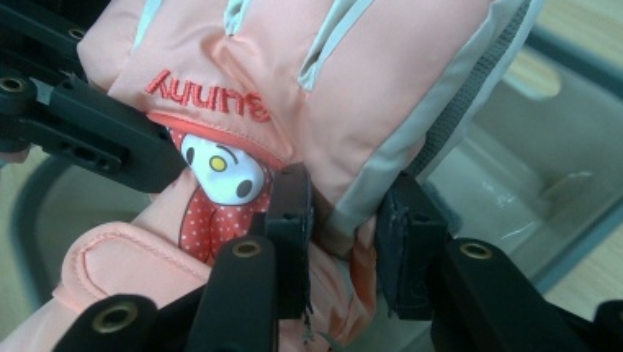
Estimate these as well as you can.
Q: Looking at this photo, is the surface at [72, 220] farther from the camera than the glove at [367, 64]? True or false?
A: True
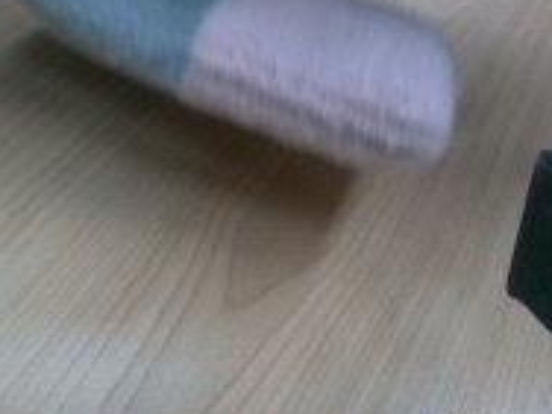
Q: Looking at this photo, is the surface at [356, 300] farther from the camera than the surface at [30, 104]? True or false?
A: False
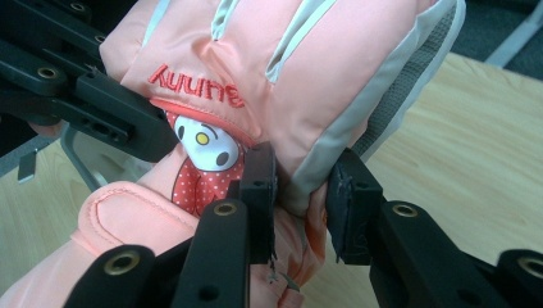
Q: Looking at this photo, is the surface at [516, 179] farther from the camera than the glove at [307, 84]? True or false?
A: True
